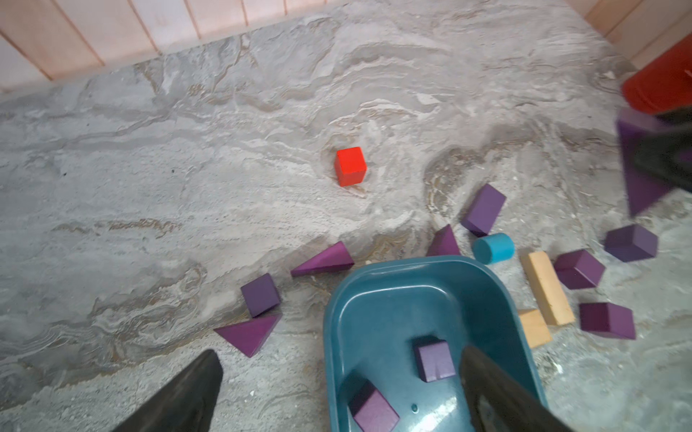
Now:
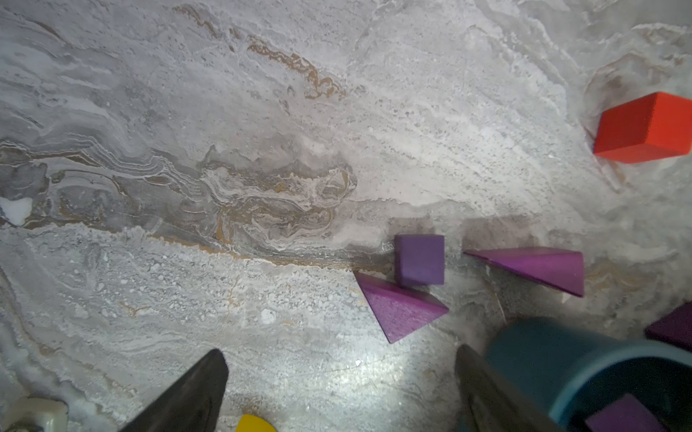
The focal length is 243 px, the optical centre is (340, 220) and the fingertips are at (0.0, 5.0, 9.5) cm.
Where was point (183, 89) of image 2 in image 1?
[67, 273]
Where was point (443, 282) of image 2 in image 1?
[282, 300]
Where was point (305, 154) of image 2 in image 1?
[166, 271]
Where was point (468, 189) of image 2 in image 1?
[279, 238]
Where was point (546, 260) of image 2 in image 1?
[325, 253]
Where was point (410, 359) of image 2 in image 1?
[289, 367]
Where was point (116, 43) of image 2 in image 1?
[11, 268]
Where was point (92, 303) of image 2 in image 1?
out of view
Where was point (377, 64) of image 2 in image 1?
[196, 200]
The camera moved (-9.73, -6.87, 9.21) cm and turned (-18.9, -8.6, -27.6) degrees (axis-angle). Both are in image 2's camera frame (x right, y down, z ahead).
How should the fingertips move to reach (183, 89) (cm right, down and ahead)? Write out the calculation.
Match in image 1: (67, 273)
Lens distortion: small
Corrected for the turn = (67, 273) rotated by (18.9, 8.6, 27.6) degrees = (147, 79)
Shift in x = 147 - 183 = -36 px
Pixels from centre = 147 - 340 = -193 px
Depth = (focal length × move right - pixels from centre × move ahead) / shift = (243 × (-9.73) - (-193) × 9.21) / (-36) = (-2364.39 - (-1777.53)) / (-36) = -586.86 / (-36) = 16.3 cm
Right of the camera ≈ -10.5 cm
Down from the camera ≈ -8.3 cm
From the fingertips = (right, down, depth) - fingertips = (-10.5, -8.3, 16.3) - (0.0, 5.0, 9.5) = (-10.5, -13.3, 6.8) cm
Between the fingers? no
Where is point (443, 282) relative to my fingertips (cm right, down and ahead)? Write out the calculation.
Match in image 1: (282, 300)
Lens distortion: small
Corrected for the turn = (282, 300) rotated by (18.9, 8.6, 27.6) degrees = (310, 194)
Shift in x = 310 - 443 = -133 px
Pixels from centre = 310 - 340 = -30 px
Depth = (focal length × move right - pixels from centre × move ahead) / shift = (243 × (-9.73) - (-30) × 9.21) / (-133) = (-2364.39 - (-276.3)) / (-133) = -2088.09 / (-133) = 15.7 cm
Right of the camera ≈ 6.6 cm
Down from the camera ≈ 3.7 cm
From the fingertips = (right, down, depth) - fingertips = (6.6, 3.7, 15.7) - (0.0, 5.0, 9.5) = (6.6, -1.3, 6.2) cm
Between the fingers? no
